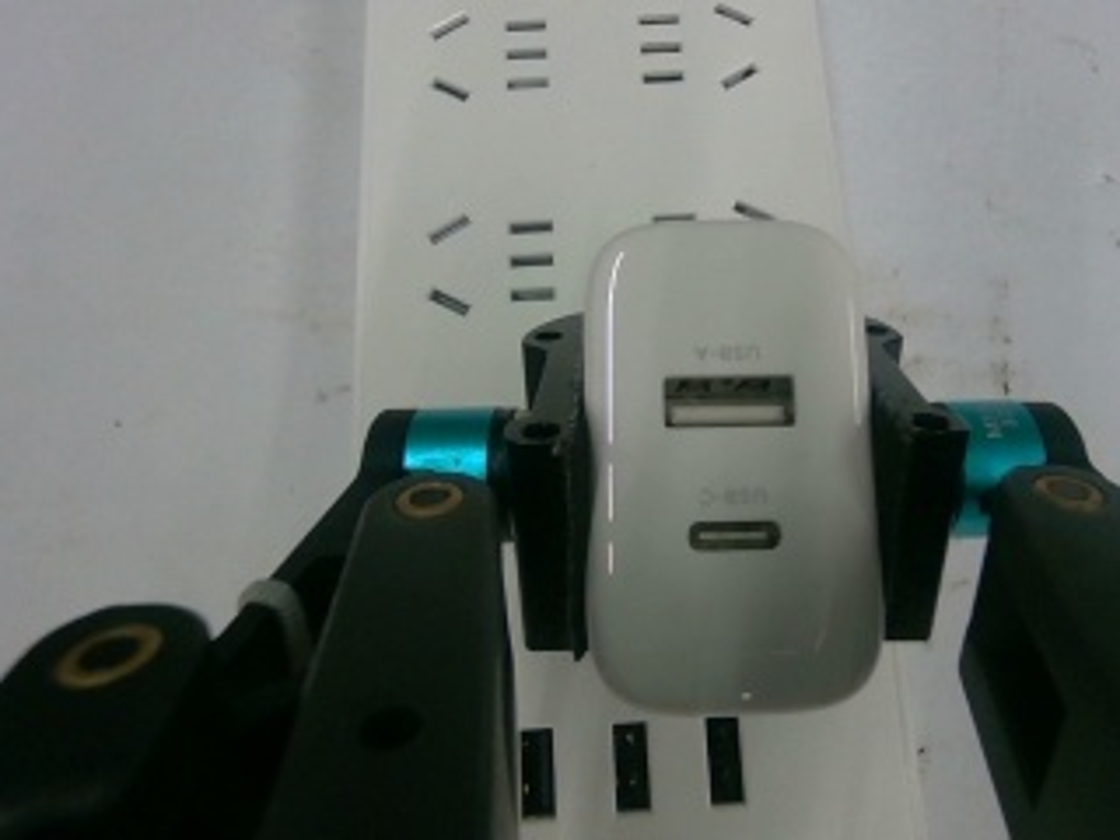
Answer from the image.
Operator: Is the white charger wider than a width of 6 centimeters? Yes or no?
Robot: no
Operator: To reach the white charger, which is stationary, would the power strip move closer to the camera or farther from the camera?
Robot: closer
Operator: Without touching the camera, which way should the white charger be moved sideways so that it's centred horizontally in the frame?
Robot: left
Operator: To get the power strip to the white charger, which way does it have to go in the frame: down or up?
Robot: down
